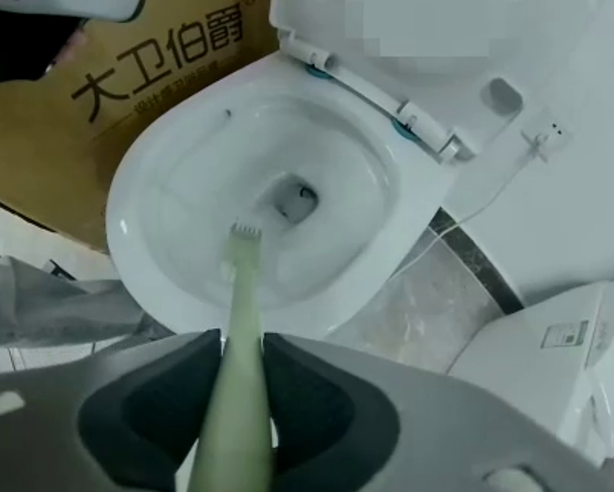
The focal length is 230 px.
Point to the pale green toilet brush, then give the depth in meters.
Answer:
(237,358), 0.106 meters

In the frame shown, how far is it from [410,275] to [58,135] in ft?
2.785

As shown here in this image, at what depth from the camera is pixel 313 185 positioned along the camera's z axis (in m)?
0.452

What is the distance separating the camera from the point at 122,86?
9.25 inches

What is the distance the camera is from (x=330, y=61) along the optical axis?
0.291 metres

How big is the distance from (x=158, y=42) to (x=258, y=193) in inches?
12.72

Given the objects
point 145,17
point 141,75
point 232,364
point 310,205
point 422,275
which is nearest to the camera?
point 232,364

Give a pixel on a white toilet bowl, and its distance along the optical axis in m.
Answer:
(156,240), 0.246 m

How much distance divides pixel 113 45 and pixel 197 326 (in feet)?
1.293

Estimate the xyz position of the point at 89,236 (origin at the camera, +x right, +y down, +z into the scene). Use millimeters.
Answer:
(-500, -12, 388)

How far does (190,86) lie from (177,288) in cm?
37.9

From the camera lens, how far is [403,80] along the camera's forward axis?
0.252 m

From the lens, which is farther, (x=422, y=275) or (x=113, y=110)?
(x=422, y=275)

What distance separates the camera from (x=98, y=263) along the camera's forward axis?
497mm

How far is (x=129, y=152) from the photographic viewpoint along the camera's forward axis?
0.224 m

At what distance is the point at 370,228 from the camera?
345 millimetres

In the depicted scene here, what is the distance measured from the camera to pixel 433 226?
28.84 inches

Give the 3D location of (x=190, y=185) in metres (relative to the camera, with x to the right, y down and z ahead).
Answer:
(-0.180, -0.094, 0.321)

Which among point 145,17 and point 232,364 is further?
point 145,17
